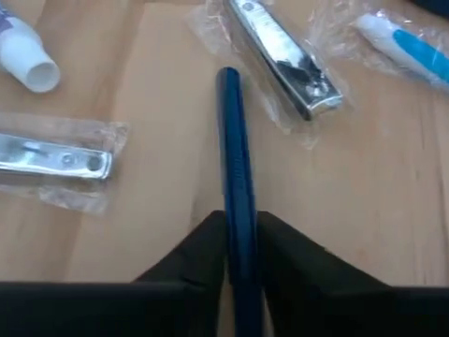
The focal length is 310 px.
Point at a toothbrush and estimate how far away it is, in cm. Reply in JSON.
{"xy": [398, 42], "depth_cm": 12.3}
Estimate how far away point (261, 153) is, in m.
0.12
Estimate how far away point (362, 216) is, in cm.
10.7
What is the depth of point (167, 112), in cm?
12.3
